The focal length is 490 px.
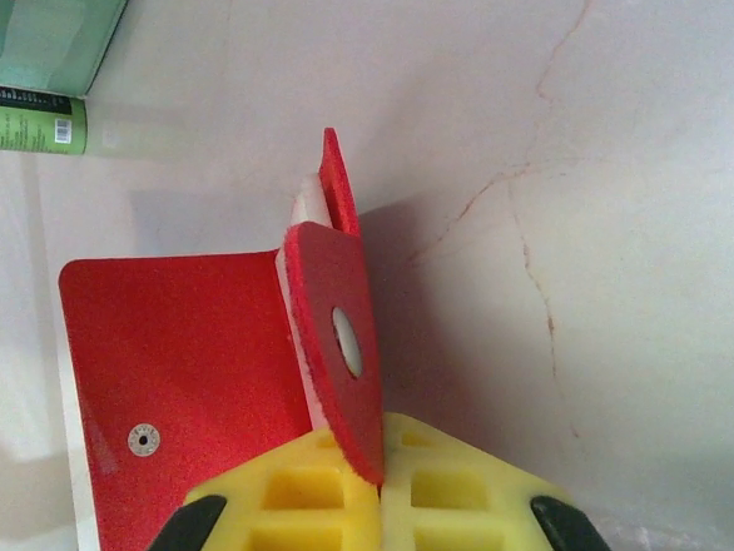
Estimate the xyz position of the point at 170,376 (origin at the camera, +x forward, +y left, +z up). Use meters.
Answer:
(0.144, 0.057, -0.029)

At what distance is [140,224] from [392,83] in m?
0.24

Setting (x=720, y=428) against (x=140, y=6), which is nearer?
(x=720, y=428)

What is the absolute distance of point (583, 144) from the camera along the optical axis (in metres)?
0.10

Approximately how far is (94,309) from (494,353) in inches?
4.39

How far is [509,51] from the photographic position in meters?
0.11

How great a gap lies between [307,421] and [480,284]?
0.247ft

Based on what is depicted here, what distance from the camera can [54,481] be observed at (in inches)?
24.49

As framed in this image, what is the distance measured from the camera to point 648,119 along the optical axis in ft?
0.29

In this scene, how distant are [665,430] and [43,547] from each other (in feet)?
2.45

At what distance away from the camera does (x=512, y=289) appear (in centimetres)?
11.2

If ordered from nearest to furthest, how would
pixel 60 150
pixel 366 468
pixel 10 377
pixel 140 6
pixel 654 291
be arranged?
1. pixel 366 468
2. pixel 654 291
3. pixel 140 6
4. pixel 60 150
5. pixel 10 377

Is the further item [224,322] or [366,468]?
[224,322]

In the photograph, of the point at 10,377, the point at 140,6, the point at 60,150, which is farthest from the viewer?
the point at 10,377

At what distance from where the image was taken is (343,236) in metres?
0.09

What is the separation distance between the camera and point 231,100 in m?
0.21

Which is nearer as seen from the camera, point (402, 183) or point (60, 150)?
point (402, 183)

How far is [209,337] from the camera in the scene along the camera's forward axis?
15.4 cm

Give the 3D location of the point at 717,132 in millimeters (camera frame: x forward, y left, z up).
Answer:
(80, -58, 24)

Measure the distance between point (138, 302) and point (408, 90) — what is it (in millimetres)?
100

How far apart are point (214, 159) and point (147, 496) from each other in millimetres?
148

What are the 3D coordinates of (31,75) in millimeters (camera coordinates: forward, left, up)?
(355, 245, 146)

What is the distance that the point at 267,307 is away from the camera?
165mm
